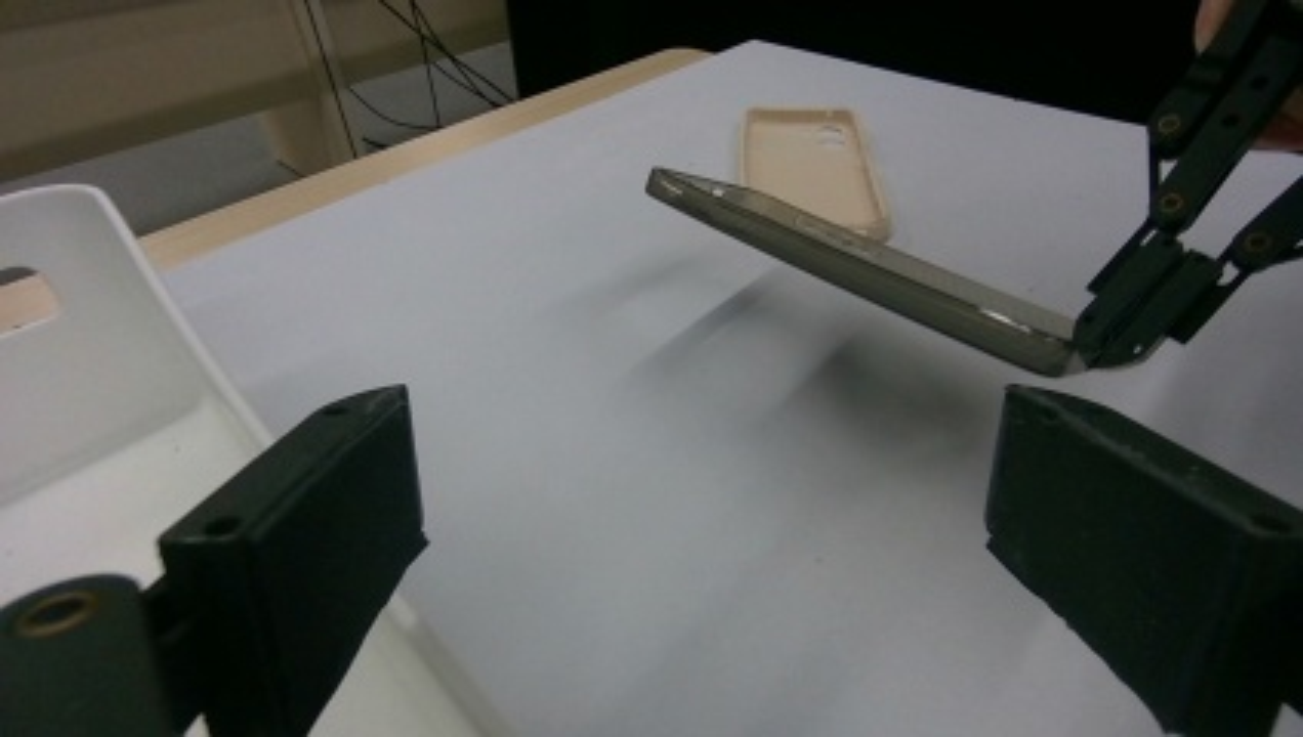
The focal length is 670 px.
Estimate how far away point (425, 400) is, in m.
0.275
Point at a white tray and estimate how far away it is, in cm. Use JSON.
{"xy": [133, 428], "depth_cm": 25.5}
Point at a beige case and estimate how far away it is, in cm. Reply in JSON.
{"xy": [806, 164], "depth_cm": 43.6}
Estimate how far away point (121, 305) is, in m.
0.240
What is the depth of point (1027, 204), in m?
0.390
